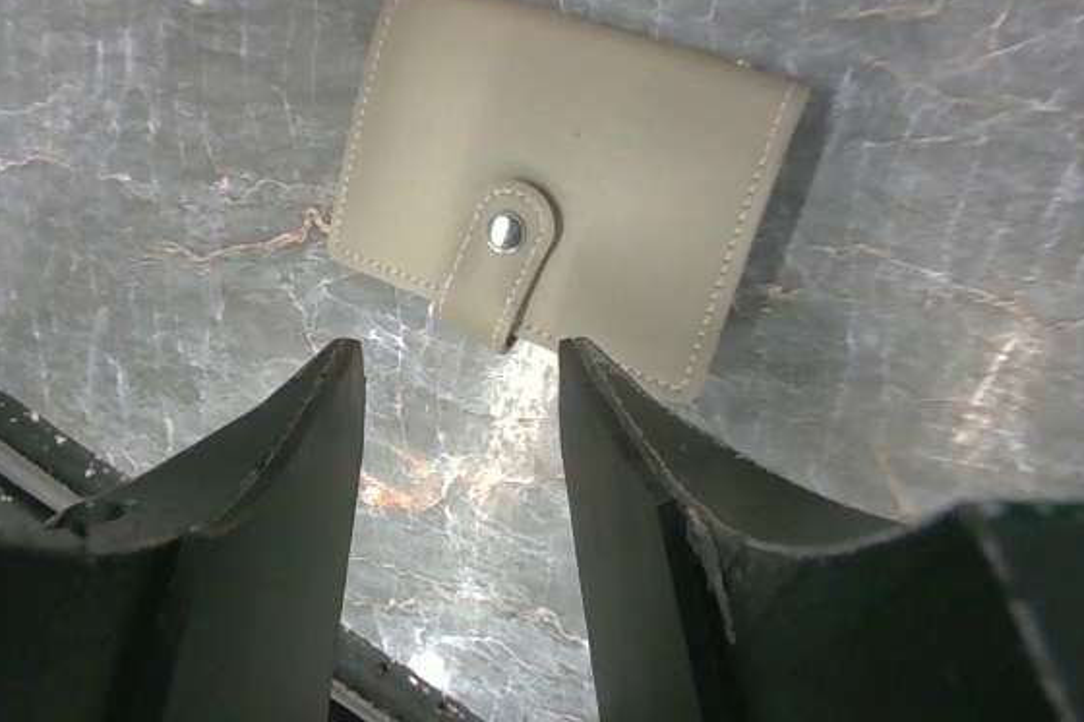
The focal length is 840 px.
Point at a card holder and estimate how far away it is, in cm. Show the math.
Pixel: (566, 146)
Endpoints: (350, 130), (748, 244)
Apparent size = √((748 - 350)² + (244 - 130)²) = 414 px
Actual size ≈ 10.2 cm
Depth = focal length × actual size / apparent size = 840 × 10.2 / 414 = 20.7 cm
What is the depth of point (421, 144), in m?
0.209
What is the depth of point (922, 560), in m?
0.036
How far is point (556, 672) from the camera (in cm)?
22.3
